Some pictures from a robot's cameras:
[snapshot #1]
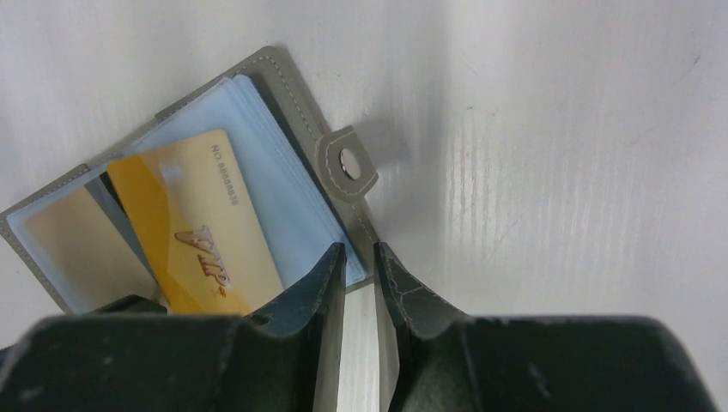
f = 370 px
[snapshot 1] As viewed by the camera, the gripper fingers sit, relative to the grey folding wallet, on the right.
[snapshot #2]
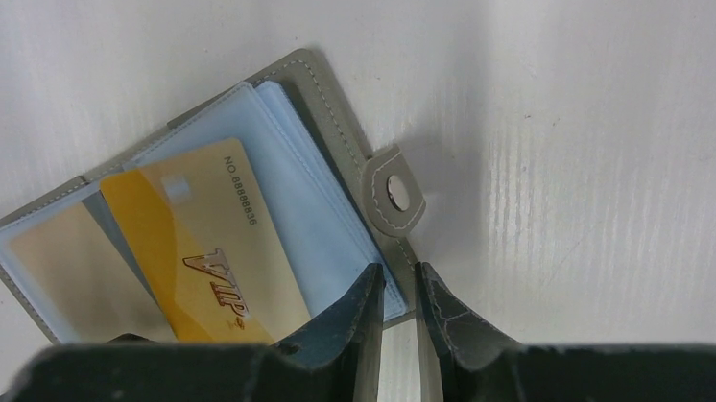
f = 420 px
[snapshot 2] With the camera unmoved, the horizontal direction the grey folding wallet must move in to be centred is right.
